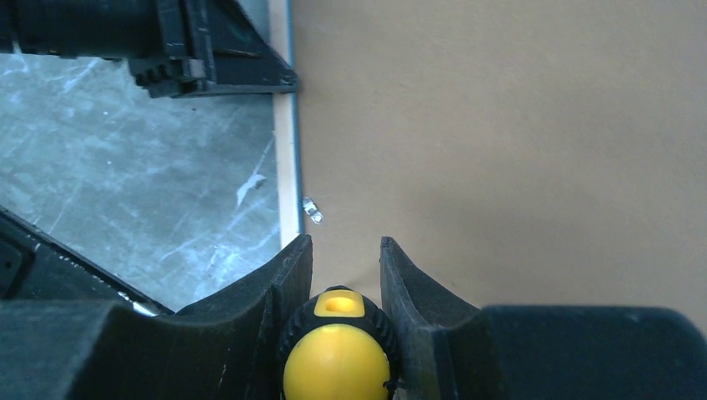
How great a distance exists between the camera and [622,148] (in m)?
0.252

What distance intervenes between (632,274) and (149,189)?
37.6 centimetres

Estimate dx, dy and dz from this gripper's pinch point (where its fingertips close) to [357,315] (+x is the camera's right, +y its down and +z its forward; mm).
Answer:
(5, 11, -58)

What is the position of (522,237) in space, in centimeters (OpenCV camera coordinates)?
(11.6, 2.8, 25.7)

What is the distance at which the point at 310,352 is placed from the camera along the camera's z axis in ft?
0.264

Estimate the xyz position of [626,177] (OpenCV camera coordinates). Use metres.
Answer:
(0.187, -0.014, 0.251)

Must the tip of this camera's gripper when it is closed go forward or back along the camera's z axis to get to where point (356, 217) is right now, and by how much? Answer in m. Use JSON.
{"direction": "forward", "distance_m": 0.129}

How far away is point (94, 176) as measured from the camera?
12.32 inches

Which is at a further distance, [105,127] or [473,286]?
[105,127]

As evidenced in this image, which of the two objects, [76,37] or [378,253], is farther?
[378,253]

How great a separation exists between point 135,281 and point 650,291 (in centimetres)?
39.2

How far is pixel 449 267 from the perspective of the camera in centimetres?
26.3

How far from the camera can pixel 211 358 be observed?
1.97 inches

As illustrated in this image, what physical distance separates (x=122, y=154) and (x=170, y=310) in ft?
0.461

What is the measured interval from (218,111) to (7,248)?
0.719 feet

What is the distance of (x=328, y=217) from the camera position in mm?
283

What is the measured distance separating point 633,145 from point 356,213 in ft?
0.665

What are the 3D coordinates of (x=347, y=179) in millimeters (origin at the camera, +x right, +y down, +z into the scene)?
(-10, -15, 282)

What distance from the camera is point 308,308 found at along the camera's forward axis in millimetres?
94

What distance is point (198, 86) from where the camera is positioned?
209mm

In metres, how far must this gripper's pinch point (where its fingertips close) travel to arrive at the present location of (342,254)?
0.131

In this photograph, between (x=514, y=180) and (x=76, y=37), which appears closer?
(x=76, y=37)

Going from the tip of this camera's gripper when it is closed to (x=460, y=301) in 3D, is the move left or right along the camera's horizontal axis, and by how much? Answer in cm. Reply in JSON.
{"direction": "right", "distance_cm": 2.8}

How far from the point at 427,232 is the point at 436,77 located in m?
0.116

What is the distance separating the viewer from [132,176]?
1.012 feet

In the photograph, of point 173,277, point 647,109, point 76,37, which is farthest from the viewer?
point 173,277

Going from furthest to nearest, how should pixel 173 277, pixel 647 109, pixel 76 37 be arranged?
pixel 173 277 > pixel 647 109 > pixel 76 37
